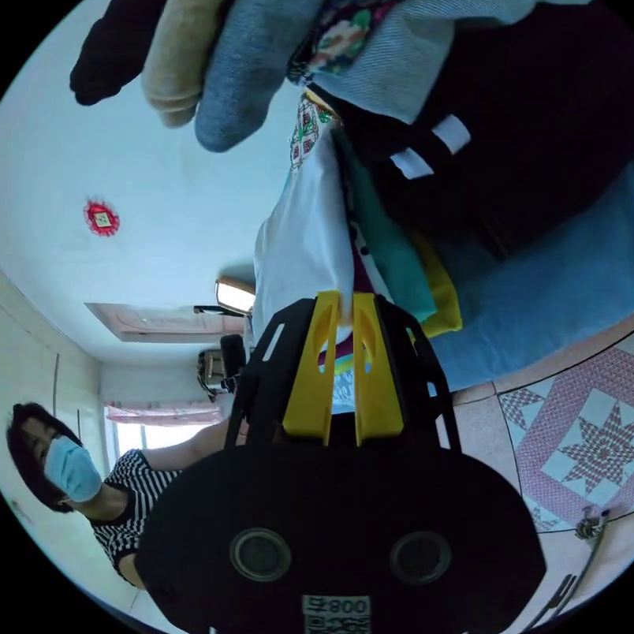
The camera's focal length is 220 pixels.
1. Could you figure out which of point (181, 353) and point (274, 104) is farther away?
point (181, 353)
2. Quick one: depth of point (212, 265)?
around 1.78 m
3. Need the closer of point (208, 404) and point (244, 154) to the camera.
point (244, 154)
4. Let me know whether point (172, 381) is farther from the camera than 8.2 m.
no
5. How far does point (529, 396) lie from the point of view of this shot?
around 0.54 m
